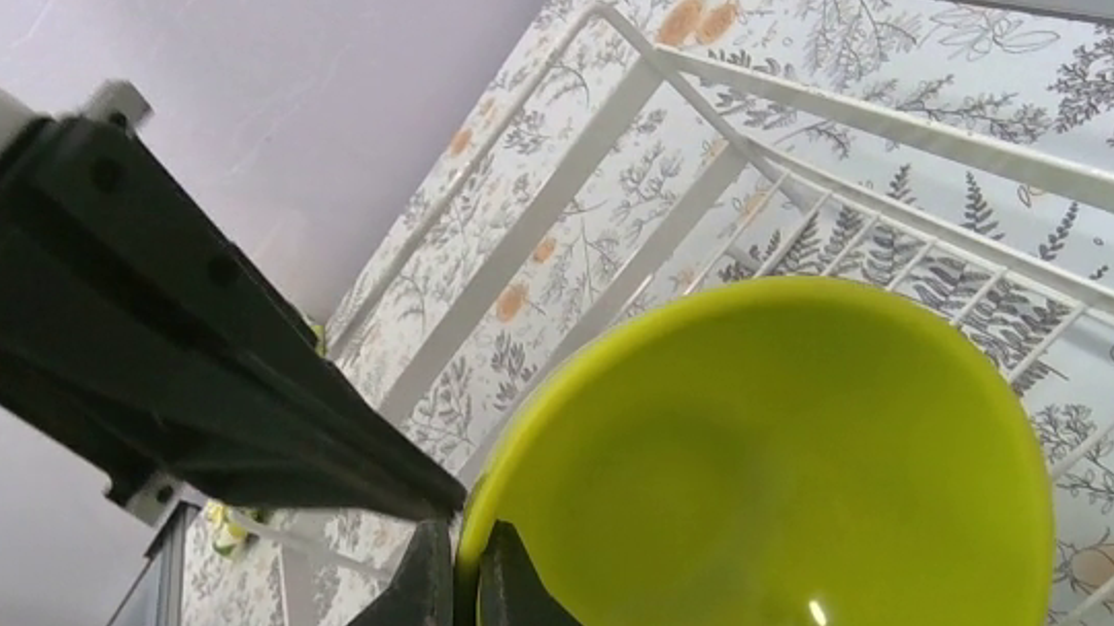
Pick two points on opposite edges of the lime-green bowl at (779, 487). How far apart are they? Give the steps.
Actual size ≈ 9.8 cm
Edge pixels: (488, 465), (1049, 502)
Apparent size = √((1049 - 488)² + (502 - 465)²) = 562 px
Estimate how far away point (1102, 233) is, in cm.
24.8
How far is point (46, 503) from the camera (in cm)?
90.1
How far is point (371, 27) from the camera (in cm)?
71.5
